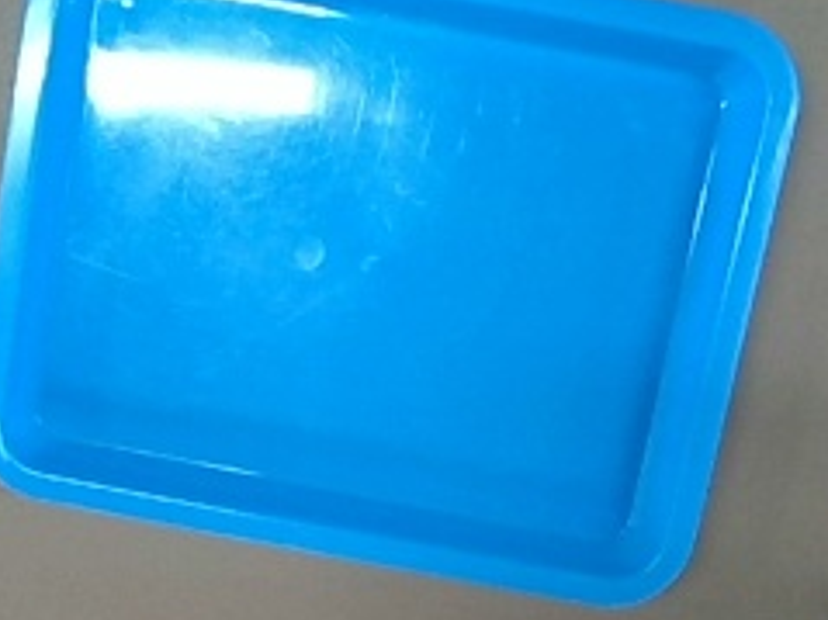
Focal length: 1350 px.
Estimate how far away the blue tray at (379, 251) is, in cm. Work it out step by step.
Real size ≈ 33.5 cm
Edge pixels: (0, 188), (746, 323)
Apparent size = √((746 - 0)² + (323 - 188)²) = 758 px
Depth = focal length × real size / apparent size = 1350 × 33.5 / 758 = 59.7 cm
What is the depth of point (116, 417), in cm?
63.6
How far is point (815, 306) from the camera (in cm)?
61.0
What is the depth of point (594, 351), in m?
0.619
